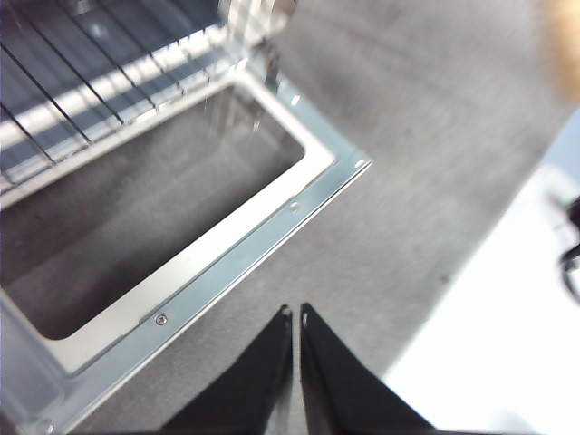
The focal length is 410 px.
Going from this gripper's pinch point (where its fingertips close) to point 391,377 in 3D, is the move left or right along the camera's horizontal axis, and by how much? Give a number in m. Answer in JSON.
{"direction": "right", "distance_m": 0.074}

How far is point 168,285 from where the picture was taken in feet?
0.85

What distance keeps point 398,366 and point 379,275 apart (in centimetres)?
7.5

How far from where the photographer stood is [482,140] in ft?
1.56

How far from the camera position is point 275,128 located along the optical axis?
15.42 inches

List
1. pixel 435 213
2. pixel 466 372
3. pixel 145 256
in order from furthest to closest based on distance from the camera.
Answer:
pixel 435 213, pixel 466 372, pixel 145 256

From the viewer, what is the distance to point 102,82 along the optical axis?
0.939 ft

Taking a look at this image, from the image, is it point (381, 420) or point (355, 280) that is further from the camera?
point (355, 280)

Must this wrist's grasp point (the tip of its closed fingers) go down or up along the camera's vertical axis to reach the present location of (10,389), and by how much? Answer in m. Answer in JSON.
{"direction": "down", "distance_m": 0.061}

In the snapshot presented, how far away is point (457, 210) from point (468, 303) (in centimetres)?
9.6

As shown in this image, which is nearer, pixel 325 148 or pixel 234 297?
pixel 234 297

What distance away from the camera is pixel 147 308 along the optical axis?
249 mm

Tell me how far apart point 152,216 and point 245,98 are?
15.2cm

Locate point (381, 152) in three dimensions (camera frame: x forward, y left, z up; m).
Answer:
(0.420, -0.087, 0.067)

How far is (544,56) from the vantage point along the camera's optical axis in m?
0.60

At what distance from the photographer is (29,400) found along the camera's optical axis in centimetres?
21.1

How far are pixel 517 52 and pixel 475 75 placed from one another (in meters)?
0.11

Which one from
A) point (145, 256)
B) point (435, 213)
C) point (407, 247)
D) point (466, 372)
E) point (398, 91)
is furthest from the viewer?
point (398, 91)

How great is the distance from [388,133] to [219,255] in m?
0.24

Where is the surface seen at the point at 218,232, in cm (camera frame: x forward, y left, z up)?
(28.8, 5.5, -1.0)

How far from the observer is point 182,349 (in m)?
0.28

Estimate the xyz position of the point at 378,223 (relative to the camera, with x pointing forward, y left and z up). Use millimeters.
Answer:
(381, -76, -5)

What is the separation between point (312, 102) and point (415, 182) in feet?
0.43

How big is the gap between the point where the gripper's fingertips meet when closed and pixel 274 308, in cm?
19.0

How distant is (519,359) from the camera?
1.193 ft

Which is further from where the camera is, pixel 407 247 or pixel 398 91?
pixel 398 91

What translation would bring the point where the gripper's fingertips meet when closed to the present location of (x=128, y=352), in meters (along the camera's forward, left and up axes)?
(0.101, 0.095, -0.050)
